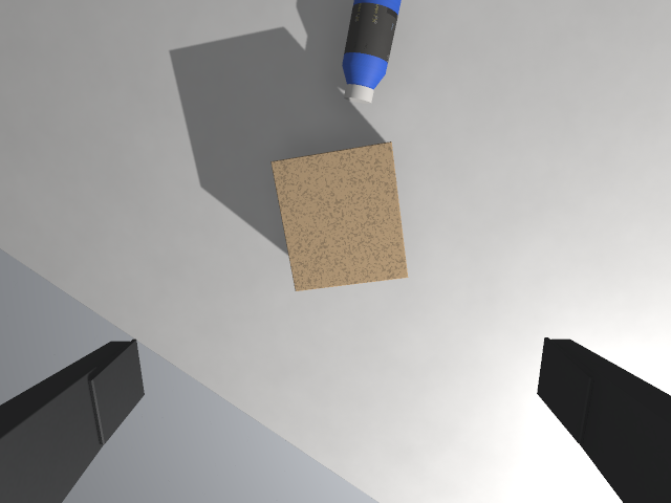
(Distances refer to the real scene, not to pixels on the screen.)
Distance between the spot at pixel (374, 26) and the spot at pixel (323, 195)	17.0 cm
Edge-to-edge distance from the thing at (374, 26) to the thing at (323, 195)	4.4 cm
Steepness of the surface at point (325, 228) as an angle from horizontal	0°
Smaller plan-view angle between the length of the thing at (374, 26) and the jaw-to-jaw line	78°
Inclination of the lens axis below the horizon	75°
